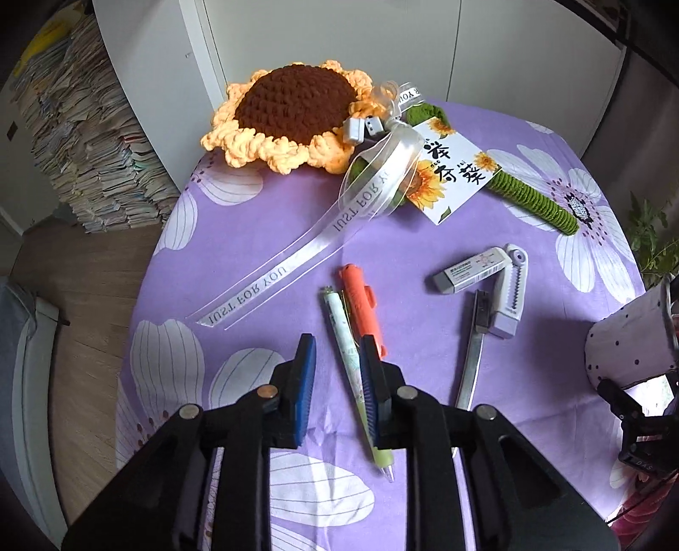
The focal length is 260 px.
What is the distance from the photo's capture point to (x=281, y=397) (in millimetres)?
78

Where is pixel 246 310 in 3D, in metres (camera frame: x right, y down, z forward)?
(-0.068, 0.024, 0.180)

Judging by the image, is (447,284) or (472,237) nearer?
(447,284)

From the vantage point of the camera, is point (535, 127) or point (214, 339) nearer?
point (214, 339)

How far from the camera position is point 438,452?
0.166ft

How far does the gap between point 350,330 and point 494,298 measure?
0.107 m

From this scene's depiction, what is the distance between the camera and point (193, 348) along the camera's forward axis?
16.6 cm

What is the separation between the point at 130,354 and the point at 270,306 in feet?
0.452

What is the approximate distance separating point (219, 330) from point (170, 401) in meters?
0.069

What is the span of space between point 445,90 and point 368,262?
559 mm

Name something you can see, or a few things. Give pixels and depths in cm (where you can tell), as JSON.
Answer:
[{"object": "orange pen", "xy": [361, 305], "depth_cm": 16.7}, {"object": "card", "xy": [446, 173], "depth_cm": 20.0}, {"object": "purple flowered tablecloth", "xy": [255, 237], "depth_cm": 21.1}, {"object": "crocheted sunflower", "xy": [293, 114], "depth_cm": 20.4}, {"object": "green-and-white pen", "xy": [352, 364]}, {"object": "lilac correction tape", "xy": [509, 292], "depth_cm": 16.2}]

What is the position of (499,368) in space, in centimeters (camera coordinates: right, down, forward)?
(11.0, 6.3, 15.0)

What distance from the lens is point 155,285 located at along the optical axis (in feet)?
0.632

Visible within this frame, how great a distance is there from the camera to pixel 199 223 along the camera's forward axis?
224 millimetres

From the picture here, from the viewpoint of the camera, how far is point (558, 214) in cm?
19.0

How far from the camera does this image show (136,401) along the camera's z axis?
142 millimetres

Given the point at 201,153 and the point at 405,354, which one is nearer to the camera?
the point at 405,354

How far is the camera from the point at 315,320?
174mm
